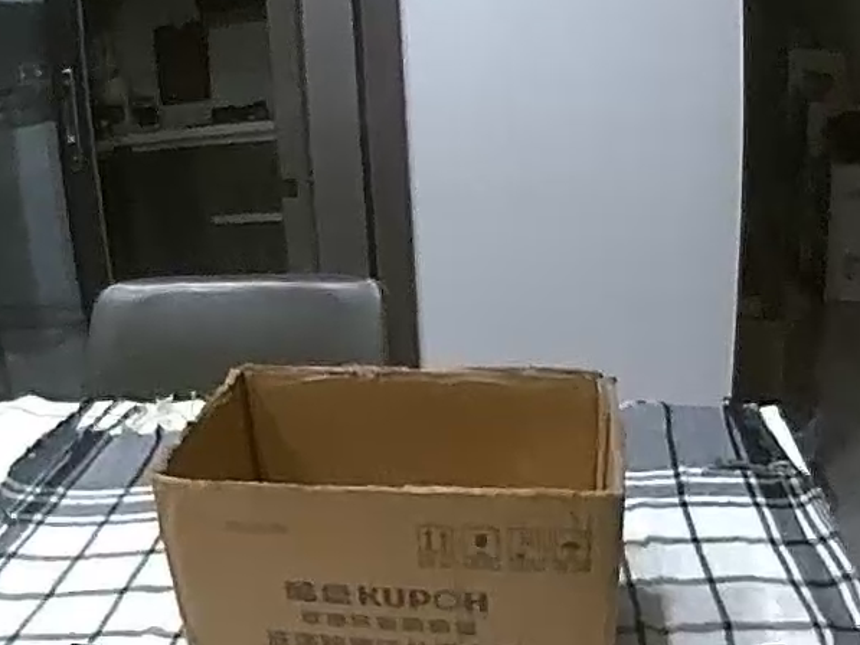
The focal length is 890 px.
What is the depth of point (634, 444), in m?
0.772
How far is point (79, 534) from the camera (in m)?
0.673
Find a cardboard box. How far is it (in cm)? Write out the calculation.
Location: (378, 542)
Edge pixels: (164, 542), (619, 547)
Apparent span = √((619 - 164)² + (547 - 542)²) = 455 px
True span ≈ 22.8 cm
Depth = focal length × true span / apparent span = 890 × 22.8 / 455 = 44.6 cm
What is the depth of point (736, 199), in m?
1.481
